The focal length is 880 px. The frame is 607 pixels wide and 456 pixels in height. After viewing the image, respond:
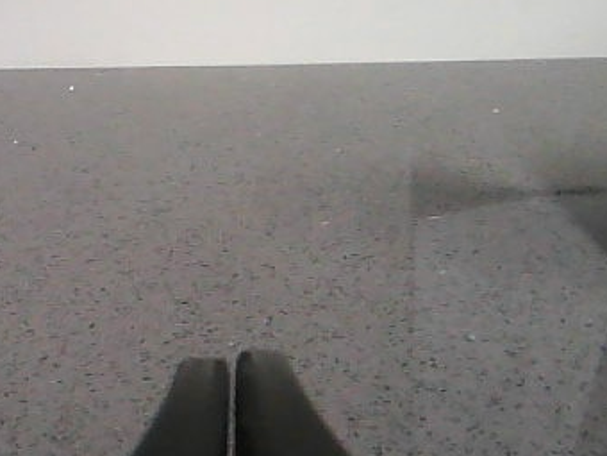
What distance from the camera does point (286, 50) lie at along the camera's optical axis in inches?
25.96

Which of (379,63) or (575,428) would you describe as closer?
(575,428)

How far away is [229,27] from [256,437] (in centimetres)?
58.0

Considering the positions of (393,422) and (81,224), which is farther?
(81,224)

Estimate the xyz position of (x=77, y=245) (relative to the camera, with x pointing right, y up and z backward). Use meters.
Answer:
(-0.098, -0.008, -0.375)

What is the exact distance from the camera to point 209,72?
2.109ft

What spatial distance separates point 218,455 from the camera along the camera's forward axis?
0.299 feet

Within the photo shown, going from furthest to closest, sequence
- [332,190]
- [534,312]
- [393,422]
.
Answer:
[332,190]
[534,312]
[393,422]

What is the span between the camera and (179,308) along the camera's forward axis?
32.9 centimetres

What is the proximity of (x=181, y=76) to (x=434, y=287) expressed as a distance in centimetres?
33.8

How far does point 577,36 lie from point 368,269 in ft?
1.285

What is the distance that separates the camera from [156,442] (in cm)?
9.2

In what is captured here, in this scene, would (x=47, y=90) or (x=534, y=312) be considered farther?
(x=47, y=90)

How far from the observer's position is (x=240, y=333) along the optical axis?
315 millimetres

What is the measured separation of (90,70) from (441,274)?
0.378 metres

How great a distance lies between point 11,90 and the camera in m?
0.589

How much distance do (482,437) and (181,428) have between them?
190mm

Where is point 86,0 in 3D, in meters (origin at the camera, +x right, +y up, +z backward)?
(-0.158, 0.165, -0.626)

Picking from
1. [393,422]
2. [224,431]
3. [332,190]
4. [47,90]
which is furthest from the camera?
[47,90]

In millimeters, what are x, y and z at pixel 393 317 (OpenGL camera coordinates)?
(33, -33, -331)

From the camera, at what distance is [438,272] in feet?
1.195

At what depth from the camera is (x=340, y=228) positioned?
399mm

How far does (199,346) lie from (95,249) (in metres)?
0.089
